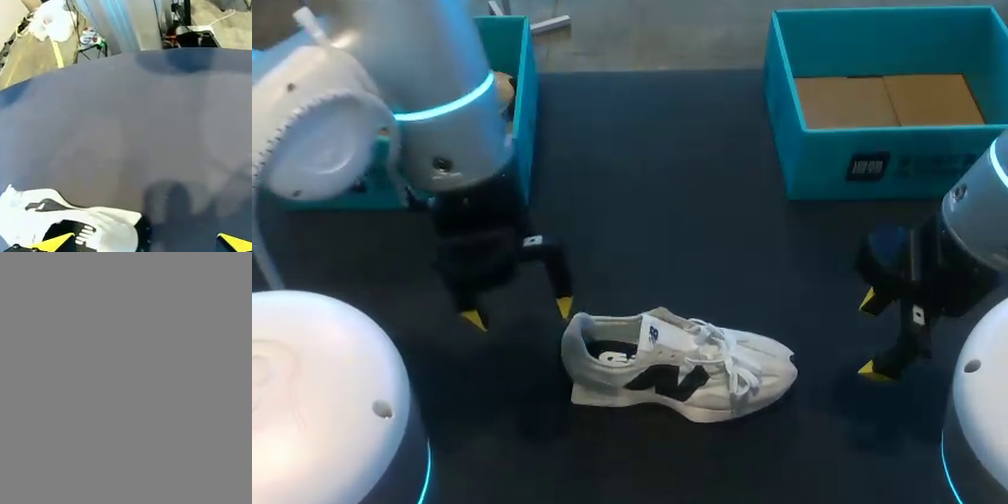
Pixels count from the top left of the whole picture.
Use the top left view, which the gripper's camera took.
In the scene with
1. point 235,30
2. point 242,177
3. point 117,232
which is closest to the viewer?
point 117,232

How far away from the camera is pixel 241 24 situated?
1330 millimetres

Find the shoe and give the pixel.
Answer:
[76,231]

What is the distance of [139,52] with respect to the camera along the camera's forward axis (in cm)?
38.4

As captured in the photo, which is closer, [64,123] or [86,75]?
[64,123]

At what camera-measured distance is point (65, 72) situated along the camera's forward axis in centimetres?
42.2

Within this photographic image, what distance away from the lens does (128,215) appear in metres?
0.253

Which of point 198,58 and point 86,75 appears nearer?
point 198,58

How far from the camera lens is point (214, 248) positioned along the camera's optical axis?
21.2 centimetres

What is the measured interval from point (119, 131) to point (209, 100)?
15.9 centimetres

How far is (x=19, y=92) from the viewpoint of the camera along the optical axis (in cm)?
45.4

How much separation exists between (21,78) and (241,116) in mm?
1991

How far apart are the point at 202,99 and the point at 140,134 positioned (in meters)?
0.118

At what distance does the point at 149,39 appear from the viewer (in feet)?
2.357

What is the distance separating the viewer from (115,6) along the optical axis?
1.766 ft

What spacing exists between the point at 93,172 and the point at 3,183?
0.759 feet

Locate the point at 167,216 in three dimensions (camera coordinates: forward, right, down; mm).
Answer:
(249, 58, 126)

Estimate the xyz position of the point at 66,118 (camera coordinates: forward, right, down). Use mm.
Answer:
(366, -114, -17)
